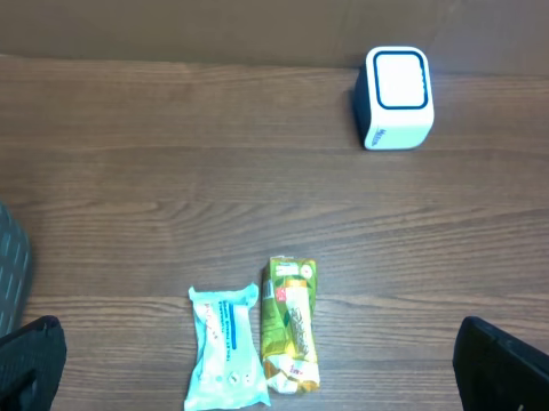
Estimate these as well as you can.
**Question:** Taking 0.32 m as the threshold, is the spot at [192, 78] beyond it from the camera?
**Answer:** yes

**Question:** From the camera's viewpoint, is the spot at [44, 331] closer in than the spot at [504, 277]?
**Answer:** yes

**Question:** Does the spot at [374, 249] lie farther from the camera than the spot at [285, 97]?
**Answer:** no

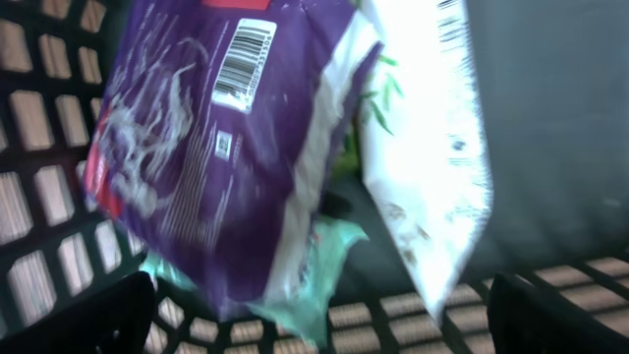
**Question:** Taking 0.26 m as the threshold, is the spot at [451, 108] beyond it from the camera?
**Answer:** no

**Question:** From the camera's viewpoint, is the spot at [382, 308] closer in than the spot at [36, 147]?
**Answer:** no

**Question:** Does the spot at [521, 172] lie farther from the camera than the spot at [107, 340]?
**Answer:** yes

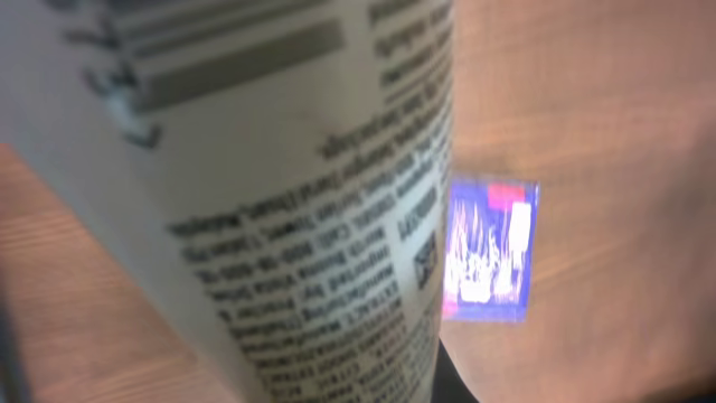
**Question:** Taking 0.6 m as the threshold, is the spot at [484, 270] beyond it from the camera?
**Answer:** no

